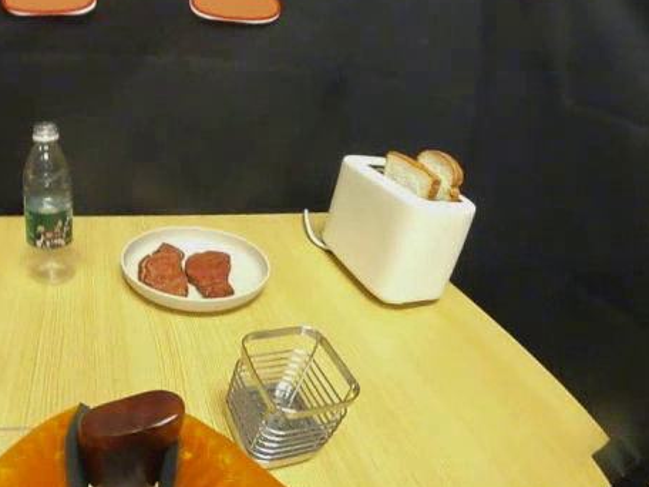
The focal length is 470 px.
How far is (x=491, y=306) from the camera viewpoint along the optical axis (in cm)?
95.0

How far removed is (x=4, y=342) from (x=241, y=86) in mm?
580

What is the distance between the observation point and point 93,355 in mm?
394

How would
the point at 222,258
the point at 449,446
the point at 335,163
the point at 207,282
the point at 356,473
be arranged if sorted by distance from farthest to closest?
the point at 335,163 → the point at 222,258 → the point at 207,282 → the point at 449,446 → the point at 356,473

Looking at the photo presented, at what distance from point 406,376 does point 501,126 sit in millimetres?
659

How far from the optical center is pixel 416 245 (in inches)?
22.37

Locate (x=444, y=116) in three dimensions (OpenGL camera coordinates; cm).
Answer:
(28.5, 29.1, -95.1)

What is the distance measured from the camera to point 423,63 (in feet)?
2.84

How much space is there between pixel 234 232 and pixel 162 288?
233 millimetres

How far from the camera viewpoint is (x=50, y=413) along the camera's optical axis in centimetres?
30.8

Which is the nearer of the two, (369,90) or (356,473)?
(356,473)

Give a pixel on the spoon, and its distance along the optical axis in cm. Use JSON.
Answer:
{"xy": [128, 439], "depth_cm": 9.4}

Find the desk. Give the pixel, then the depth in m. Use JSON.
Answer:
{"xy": [451, 409], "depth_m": 0.436}

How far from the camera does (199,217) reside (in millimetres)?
764

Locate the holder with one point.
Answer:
[292,393]

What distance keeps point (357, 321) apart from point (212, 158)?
41.5cm

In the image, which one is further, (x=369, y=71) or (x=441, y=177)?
(x=369, y=71)

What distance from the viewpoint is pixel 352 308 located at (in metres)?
0.58

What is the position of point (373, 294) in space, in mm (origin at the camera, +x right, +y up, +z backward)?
(68, -74, -606)

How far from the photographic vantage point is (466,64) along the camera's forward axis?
91.8 centimetres
